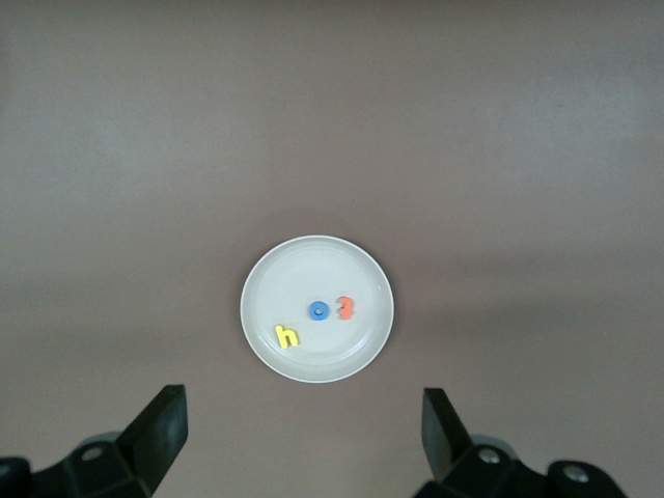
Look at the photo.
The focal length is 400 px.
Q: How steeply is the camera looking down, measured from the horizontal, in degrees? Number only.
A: 81
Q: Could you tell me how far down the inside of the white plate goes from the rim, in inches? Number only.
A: 0.8
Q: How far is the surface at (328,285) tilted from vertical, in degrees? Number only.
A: 89
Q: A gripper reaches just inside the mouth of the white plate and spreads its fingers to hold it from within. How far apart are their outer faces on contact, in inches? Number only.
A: 7.4
